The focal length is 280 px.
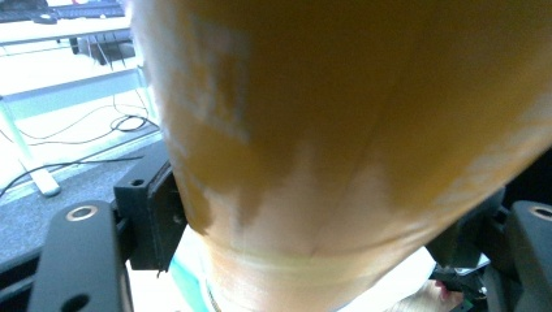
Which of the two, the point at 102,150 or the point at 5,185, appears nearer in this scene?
the point at 5,185

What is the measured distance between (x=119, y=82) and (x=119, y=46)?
1088mm

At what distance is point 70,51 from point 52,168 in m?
1.694

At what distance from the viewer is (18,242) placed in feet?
3.687

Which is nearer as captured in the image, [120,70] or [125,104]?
[120,70]

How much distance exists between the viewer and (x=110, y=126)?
1.923m

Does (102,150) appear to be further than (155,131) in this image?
No

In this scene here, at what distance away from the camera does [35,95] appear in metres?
1.446

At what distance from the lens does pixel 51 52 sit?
250.5cm

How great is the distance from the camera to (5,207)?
1271mm

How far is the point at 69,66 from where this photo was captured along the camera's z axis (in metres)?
2.427

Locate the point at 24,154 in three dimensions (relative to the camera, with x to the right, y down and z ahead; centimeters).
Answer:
(-132.8, -1.2, 147.8)

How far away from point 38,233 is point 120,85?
0.999m

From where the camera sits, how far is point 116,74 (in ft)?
5.747

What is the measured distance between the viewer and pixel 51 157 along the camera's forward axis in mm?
1595

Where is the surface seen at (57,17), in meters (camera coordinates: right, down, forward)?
(-0.938, -0.598, 1.206)

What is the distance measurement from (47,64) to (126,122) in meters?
1.201

